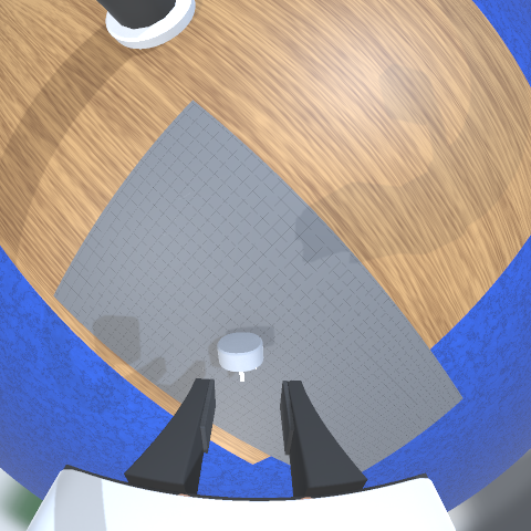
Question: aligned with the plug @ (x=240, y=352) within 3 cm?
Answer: no

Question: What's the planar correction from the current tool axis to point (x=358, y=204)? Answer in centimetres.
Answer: 10.1 cm to the right; 8.6 cm up

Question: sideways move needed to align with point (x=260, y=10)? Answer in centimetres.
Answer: 1.0 cm to the right

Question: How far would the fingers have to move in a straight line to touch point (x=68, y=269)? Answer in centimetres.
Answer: 25.3 cm

